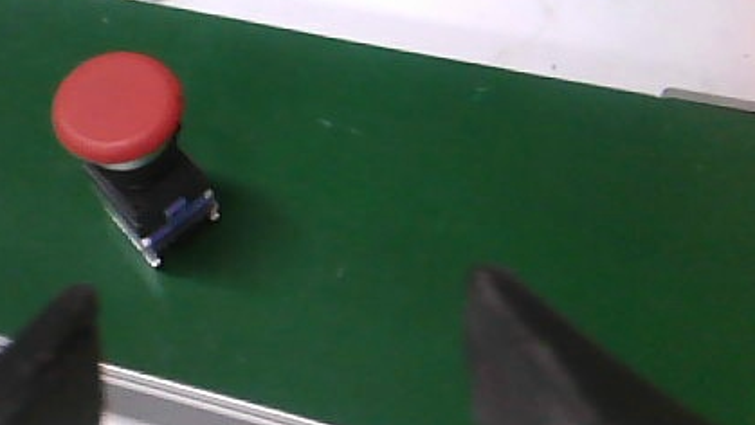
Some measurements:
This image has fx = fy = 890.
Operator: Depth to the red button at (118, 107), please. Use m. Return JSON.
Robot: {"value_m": 0.249}
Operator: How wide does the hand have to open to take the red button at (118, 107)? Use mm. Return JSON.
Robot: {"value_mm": 36}
